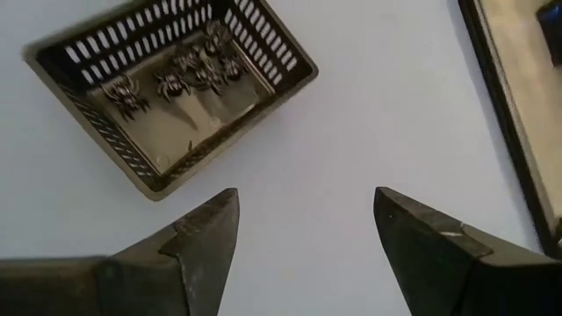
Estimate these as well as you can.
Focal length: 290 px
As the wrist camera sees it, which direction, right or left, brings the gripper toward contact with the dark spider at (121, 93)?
Left.
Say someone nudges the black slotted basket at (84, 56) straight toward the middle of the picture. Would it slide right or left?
Right.
